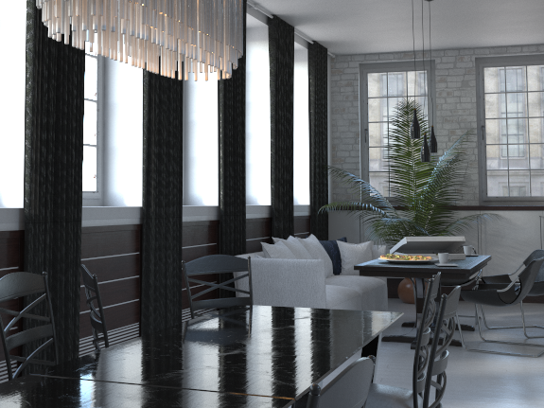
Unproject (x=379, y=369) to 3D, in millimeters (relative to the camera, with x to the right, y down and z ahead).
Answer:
(793, 1226, 6483)

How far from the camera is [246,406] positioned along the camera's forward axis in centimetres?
231

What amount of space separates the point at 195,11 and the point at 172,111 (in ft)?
14.0

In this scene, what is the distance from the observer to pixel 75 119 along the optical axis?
531cm

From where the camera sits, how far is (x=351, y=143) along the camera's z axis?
38.7ft

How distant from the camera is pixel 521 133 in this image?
11452 millimetres

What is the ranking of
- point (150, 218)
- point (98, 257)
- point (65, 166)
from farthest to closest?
point (150, 218) → point (98, 257) → point (65, 166)

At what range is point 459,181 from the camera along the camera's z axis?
11.5m

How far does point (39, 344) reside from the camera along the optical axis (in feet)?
16.3

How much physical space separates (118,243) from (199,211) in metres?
1.48

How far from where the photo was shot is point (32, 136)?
15.8 ft

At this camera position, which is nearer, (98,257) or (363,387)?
(363,387)

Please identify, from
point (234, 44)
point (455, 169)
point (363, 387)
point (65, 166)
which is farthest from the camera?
point (455, 169)

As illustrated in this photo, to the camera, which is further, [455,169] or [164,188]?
[455,169]

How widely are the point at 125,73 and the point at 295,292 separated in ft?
7.63

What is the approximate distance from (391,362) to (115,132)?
9.19 feet

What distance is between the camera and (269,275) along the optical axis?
7225 mm

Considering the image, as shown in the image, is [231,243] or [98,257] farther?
[231,243]

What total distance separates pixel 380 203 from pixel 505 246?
1.79 meters

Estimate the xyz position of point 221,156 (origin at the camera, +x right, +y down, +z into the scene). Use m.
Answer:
(-0.46, -0.44, 7.71)

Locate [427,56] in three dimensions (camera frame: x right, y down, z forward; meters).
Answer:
(2.11, -2.02, 11.58)

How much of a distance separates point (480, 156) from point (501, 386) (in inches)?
237

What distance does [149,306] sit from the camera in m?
6.33
